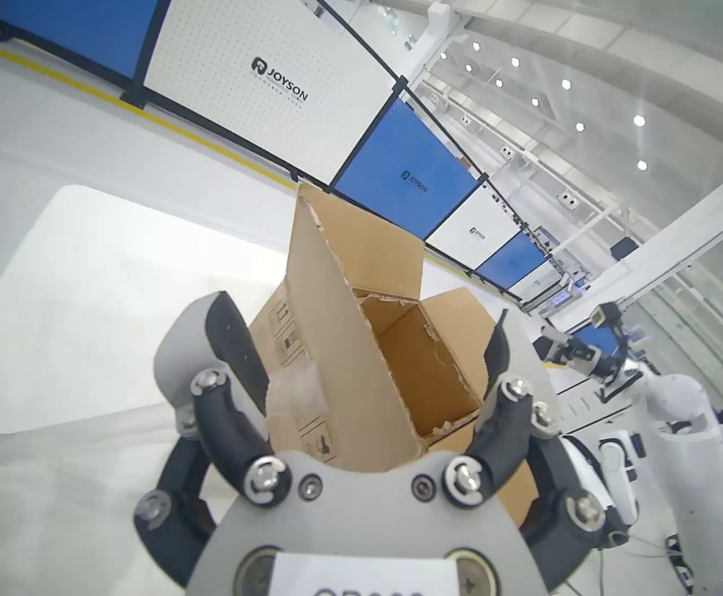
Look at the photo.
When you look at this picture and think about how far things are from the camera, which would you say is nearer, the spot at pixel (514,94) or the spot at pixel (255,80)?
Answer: spot at pixel (255,80)
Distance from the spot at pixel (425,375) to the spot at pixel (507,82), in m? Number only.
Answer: 7.81
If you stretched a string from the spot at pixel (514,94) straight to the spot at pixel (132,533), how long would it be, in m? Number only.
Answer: 8.05
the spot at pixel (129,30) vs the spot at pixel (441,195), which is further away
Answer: spot at pixel (441,195)
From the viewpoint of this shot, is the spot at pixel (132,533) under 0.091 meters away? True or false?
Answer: False
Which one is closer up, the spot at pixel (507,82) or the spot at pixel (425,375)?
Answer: spot at pixel (425,375)
